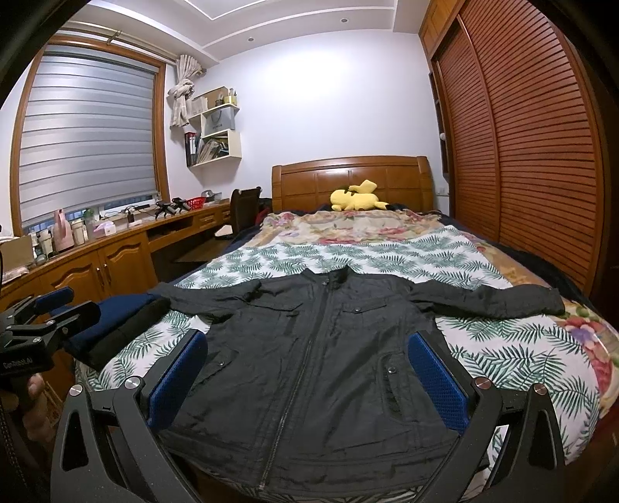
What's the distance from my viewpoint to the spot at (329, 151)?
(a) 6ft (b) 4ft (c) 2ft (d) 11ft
a
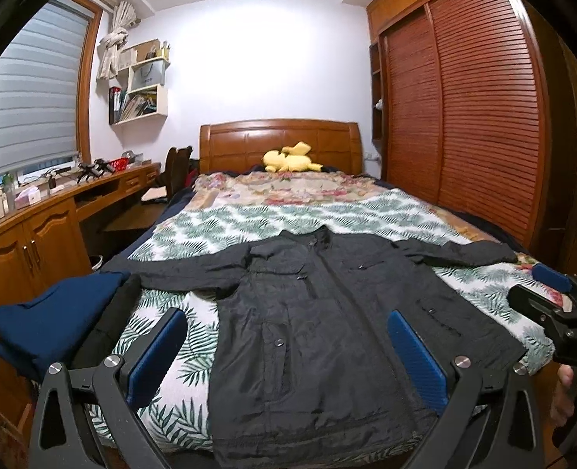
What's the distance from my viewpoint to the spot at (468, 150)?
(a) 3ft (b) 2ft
a
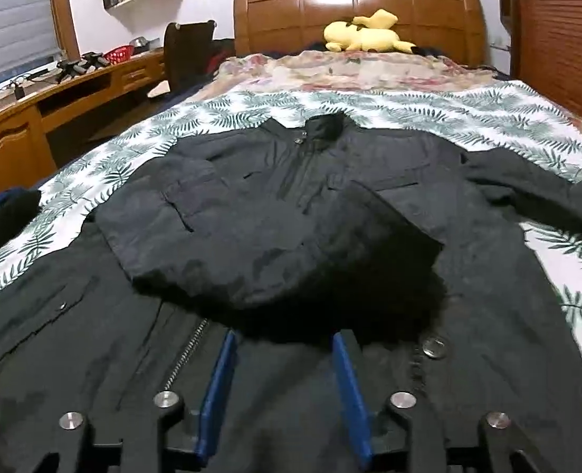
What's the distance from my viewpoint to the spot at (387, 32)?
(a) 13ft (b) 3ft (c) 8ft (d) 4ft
d
